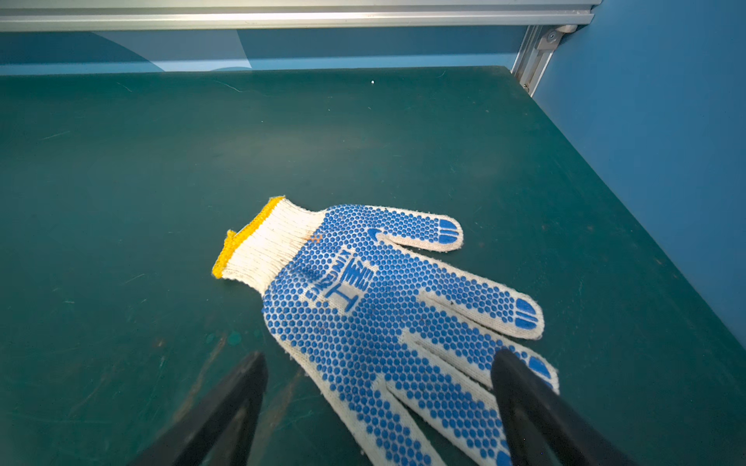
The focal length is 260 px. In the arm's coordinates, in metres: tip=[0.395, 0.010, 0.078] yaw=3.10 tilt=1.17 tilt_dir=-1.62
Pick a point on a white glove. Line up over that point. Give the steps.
White glove: pixel (364, 307)
Going straight down, the gripper lands at: (369, 390)
Offset right in the picture ~ -0.004 m
Offset up in the picture ~ 0.042 m
Picture right, in the arm's axes = (cos(yaw), sin(yaw)) = (cos(3.10), sin(3.10)) = (-0.999, 0.042)
Picture up, in the arm's axes = (-sin(yaw), cos(yaw)) = (-0.042, -0.999)
Move = offset right * picture right + offset up * picture up = -0.004 * (-0.999, 0.042) + 0.042 * (-0.042, -0.999) = (0.002, -0.042) m
Goal = tip + move = (0.395, 0.010) + (0.002, -0.042) = (0.397, -0.032) m
Length of the move = sqrt(0.002**2 + (-0.042)**2) = 0.042 m
Lined up before moving (within 0.02 m)? 0.042 >= 0.02, so no
